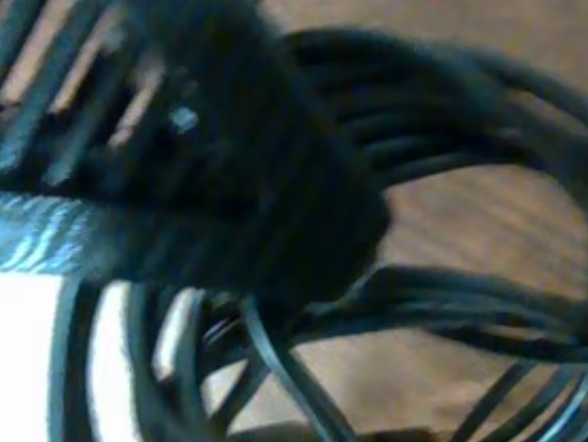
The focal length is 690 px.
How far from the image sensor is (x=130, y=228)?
0.08 meters

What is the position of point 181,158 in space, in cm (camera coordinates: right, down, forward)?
(-1.2, -0.7, 7.6)

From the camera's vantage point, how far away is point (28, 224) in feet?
0.24

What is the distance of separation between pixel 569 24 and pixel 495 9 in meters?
0.02

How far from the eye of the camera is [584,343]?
0.417 feet

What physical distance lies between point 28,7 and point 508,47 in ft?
0.45

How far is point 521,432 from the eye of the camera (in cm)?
15.5

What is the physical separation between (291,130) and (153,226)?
0.059 ft

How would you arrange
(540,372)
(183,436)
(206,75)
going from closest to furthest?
(206,75) < (183,436) < (540,372)

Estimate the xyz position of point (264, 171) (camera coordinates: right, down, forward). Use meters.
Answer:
(-0.003, -0.005, 0.076)

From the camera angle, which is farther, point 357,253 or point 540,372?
point 540,372

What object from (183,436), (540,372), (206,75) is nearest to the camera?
(206,75)

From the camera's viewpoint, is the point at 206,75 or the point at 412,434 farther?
the point at 412,434

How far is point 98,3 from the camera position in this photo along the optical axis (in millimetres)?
66

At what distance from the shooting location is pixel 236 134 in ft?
0.24

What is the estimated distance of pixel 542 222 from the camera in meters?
0.17

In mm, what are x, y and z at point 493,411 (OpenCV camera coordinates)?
(48, 46, 161)

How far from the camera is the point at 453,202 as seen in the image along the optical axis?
178 mm

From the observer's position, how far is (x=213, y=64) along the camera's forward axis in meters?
0.07
